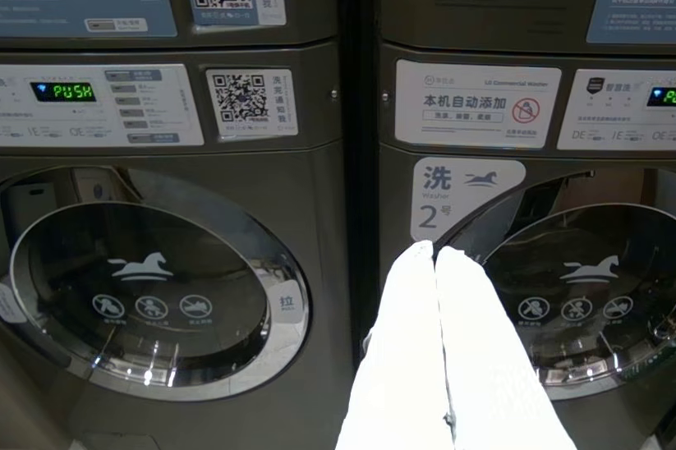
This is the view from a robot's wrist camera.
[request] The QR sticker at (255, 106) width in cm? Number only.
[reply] 9.8
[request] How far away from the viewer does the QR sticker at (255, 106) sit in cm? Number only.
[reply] 66.9
